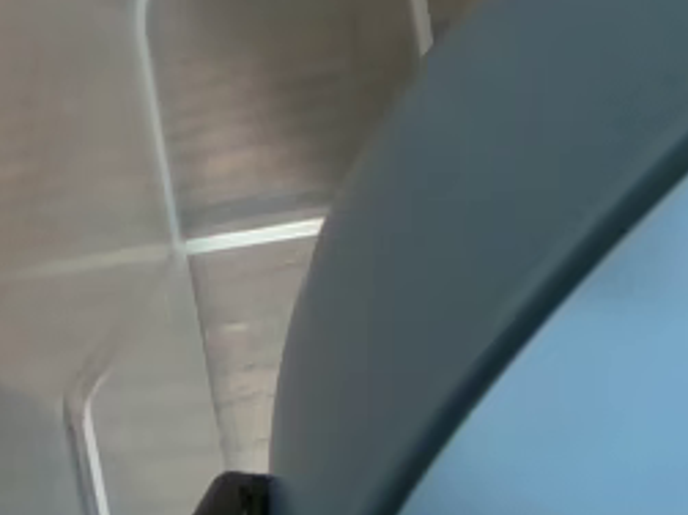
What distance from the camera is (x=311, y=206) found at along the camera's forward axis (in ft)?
0.737

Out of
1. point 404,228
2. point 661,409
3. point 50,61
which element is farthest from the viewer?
point 50,61

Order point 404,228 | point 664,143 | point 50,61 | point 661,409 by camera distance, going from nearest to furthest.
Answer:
point 664,143, point 404,228, point 661,409, point 50,61

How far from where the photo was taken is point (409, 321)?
72mm

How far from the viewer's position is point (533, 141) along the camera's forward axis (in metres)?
0.070

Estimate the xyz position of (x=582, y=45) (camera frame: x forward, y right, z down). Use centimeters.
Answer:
(7.3, 1.9, -1.7)

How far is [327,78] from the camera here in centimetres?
22.0

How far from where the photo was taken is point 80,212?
221mm

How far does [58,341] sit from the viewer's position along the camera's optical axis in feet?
0.742

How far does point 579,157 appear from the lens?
0.211 feet

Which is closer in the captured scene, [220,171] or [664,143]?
[664,143]

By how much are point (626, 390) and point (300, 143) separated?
106 millimetres

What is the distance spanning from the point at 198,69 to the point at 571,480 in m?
0.130

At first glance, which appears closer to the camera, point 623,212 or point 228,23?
point 623,212

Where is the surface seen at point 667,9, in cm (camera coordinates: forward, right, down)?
(6.7, 2.4, -1.9)

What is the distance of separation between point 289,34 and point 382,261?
0.489 feet

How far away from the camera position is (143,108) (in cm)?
21.8

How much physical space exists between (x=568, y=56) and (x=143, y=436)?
185mm

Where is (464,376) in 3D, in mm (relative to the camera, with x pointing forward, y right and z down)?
(63, 8, 8)

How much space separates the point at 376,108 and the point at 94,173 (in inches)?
2.87

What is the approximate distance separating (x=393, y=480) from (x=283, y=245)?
161 mm

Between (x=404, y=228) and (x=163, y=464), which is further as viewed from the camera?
(x=163, y=464)

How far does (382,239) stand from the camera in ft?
0.270
